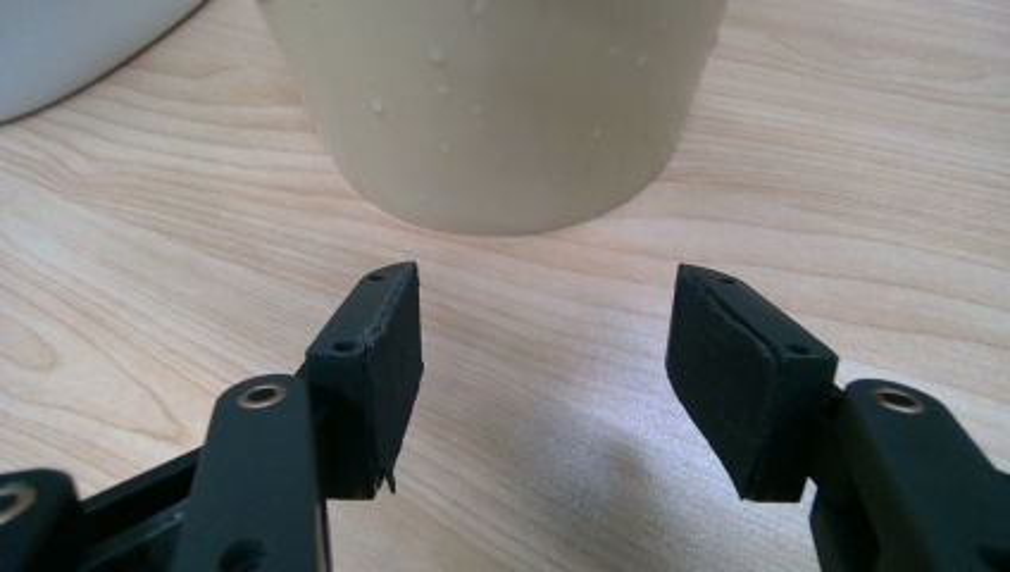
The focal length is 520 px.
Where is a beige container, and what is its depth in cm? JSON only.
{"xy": [499, 106], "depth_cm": 12.1}
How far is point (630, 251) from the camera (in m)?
0.16
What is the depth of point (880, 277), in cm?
14.7
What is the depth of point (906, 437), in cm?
6.0
